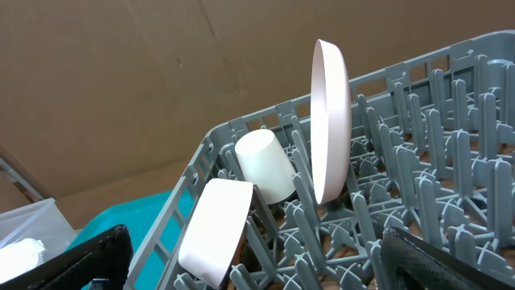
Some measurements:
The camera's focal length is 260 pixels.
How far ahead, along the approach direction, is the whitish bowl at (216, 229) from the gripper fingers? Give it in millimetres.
About 117 mm

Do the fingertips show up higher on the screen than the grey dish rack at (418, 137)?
No

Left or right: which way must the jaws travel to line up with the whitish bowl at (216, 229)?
Left

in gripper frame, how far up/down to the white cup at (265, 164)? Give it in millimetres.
Down 89 mm

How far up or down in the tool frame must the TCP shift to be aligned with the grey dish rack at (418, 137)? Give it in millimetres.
Down 68 mm

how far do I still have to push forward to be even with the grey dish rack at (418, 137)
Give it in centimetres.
About 25.7 cm

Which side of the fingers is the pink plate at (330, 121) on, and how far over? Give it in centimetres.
Right 6.0 cm

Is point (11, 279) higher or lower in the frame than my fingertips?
Lower

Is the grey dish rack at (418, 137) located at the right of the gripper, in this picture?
Yes

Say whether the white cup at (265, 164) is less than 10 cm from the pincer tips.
No

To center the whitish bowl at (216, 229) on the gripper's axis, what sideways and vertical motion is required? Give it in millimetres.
Left 38 mm / down 105 mm

